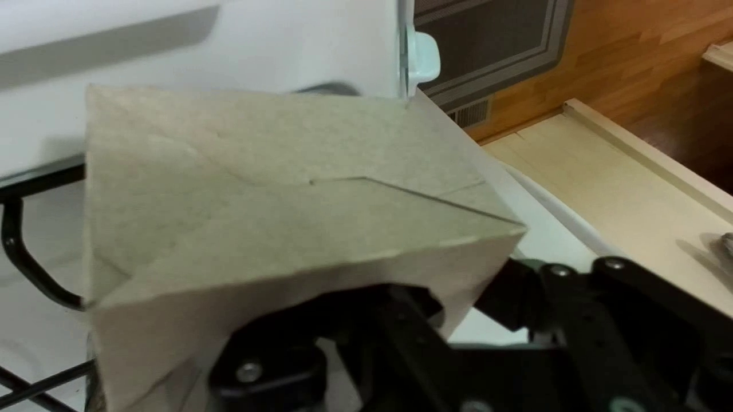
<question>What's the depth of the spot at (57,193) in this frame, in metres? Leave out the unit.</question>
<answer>0.190</answer>
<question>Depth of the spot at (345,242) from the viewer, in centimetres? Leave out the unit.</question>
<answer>10.7</answer>
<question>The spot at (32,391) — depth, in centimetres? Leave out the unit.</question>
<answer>23.0</answer>
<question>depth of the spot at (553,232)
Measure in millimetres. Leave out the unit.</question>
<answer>497</answer>
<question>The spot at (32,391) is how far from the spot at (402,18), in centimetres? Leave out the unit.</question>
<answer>28.9</answer>
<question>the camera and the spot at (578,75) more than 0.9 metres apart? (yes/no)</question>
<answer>yes</answer>
